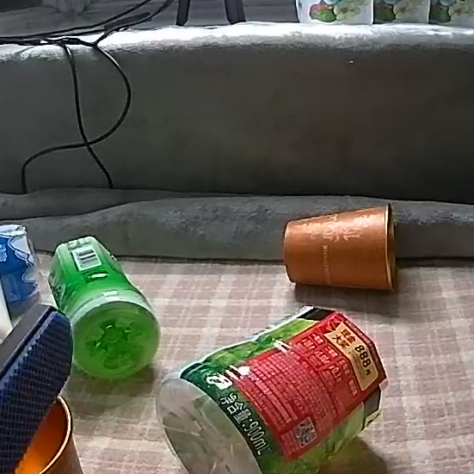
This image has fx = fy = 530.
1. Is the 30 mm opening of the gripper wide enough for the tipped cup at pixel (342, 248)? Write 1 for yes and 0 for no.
0
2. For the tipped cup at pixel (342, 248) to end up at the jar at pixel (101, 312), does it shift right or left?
Left.
